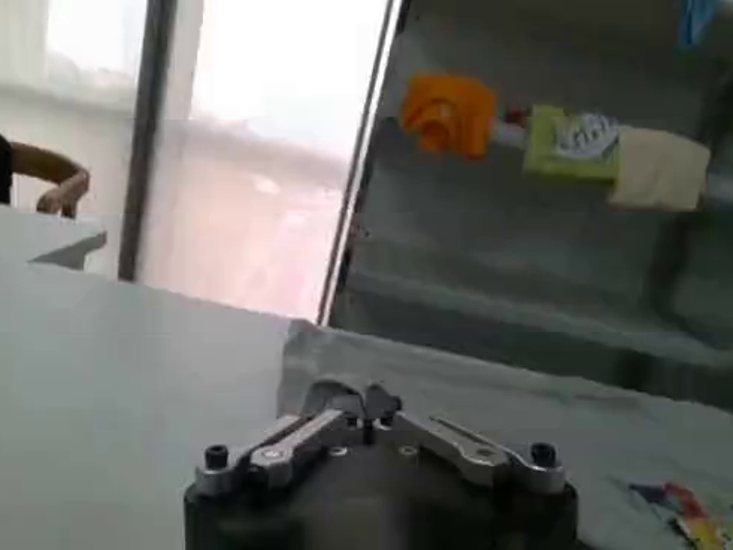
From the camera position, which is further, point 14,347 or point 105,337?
point 105,337

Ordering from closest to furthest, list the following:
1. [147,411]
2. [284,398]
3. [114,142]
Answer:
[147,411]
[284,398]
[114,142]

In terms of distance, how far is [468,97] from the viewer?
98.6 centimetres

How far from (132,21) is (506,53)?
114.1 cm

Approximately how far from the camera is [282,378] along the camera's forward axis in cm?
40.8

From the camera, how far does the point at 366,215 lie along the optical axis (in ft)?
4.637

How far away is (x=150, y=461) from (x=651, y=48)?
155.1cm

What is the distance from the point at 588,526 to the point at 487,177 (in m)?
1.177

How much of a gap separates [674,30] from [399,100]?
0.706 m

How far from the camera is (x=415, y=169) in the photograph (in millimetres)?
1388

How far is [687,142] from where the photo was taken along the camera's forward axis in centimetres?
105.4

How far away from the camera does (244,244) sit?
5.448 feet

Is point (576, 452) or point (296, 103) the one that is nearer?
point (576, 452)

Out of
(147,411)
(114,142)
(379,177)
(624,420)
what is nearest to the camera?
(147,411)

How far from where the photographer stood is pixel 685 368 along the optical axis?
1.345 meters

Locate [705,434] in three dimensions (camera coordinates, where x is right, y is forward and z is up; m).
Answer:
(0.343, 0.523, -0.161)

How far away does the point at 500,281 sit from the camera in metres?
1.290

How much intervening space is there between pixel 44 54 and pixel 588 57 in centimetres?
165.1

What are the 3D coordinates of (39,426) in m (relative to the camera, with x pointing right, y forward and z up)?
(-0.197, 0.281, -0.092)

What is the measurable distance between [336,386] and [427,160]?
3.503 feet

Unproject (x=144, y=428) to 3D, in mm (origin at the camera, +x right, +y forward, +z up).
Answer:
(-143, 305, -98)

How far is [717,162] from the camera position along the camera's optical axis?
4.557 ft

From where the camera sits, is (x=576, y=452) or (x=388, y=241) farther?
(x=388, y=241)
